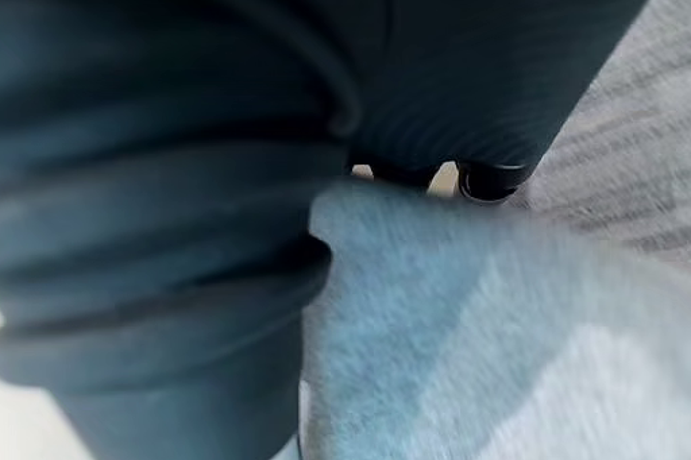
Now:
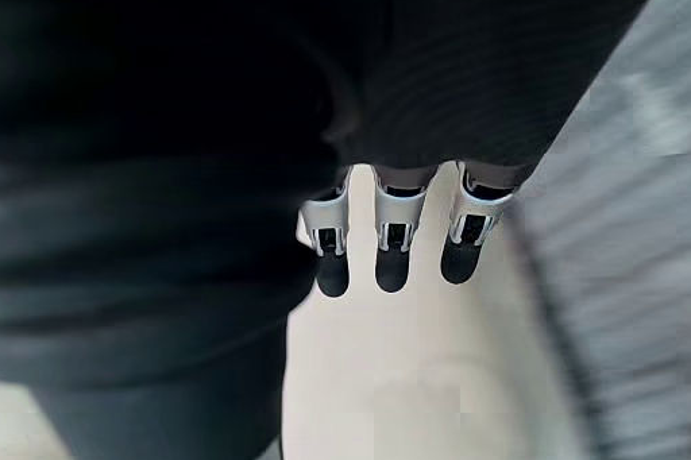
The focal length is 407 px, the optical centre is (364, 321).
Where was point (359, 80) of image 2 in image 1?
on the gripper
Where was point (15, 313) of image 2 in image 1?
on the gripper
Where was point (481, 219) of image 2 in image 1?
on the gripper
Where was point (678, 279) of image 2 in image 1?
[658, 106]
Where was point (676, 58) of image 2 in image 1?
out of view
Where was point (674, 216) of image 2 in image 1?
[684, 9]
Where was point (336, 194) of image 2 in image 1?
on the gripper
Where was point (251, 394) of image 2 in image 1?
on the gripper
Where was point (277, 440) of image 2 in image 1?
on the gripper
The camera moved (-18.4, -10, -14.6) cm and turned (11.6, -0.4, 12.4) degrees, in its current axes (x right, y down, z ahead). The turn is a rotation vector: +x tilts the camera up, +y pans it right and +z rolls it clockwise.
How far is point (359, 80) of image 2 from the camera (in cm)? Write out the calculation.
Match in image 1: it moves with the camera, so can't triangulate
Depth by eye ≈ 6.3 cm
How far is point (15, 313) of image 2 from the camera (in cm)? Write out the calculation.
Match in image 1: it moves with the camera, so can't triangulate
Depth by eye ≈ 5.0 cm
